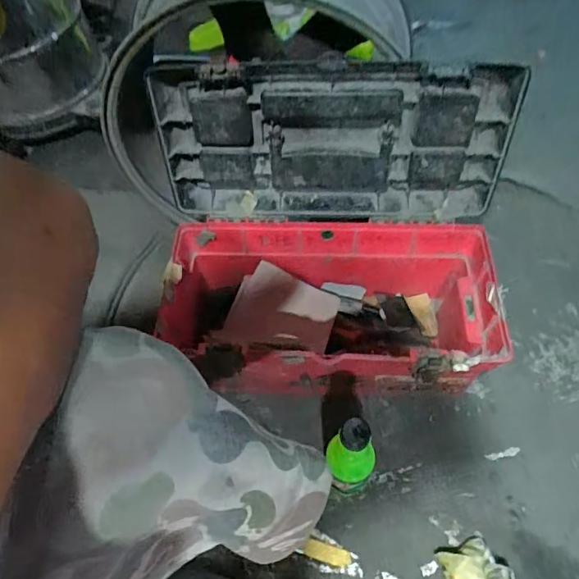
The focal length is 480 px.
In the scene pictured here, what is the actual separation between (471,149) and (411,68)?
0.133 metres

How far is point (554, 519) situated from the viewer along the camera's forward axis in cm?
59.9

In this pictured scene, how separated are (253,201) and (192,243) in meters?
0.108

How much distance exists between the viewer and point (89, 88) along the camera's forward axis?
1.066 m

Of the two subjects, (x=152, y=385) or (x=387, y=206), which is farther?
(x=387, y=206)

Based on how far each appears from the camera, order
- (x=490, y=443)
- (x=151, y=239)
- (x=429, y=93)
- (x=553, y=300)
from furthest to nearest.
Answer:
(x=151, y=239)
(x=553, y=300)
(x=490, y=443)
(x=429, y=93)

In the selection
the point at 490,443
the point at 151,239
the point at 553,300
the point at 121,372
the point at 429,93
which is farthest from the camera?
the point at 151,239

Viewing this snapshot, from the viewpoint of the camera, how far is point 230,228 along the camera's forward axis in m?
0.673

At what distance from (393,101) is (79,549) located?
51.5 centimetres

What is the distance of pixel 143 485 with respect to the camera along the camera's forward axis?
0.604ft

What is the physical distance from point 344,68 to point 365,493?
0.521 metres

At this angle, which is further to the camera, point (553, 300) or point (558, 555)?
point (553, 300)

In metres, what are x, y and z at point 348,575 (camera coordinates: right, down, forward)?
(0.071, 0.347, 0.578)

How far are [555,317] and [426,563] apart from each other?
415mm

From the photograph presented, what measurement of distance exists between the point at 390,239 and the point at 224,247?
24.0cm

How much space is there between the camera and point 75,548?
0.180m

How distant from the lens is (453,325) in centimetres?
64.5

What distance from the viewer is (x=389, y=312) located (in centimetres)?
72.7

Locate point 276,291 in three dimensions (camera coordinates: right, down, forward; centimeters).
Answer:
(-1.9, 0.3, 72.6)

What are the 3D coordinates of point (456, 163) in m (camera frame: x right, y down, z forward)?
(0.210, -0.158, 0.599)

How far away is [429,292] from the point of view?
74.8 cm

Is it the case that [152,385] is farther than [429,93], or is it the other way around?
[429,93]

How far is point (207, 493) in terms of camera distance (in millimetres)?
199
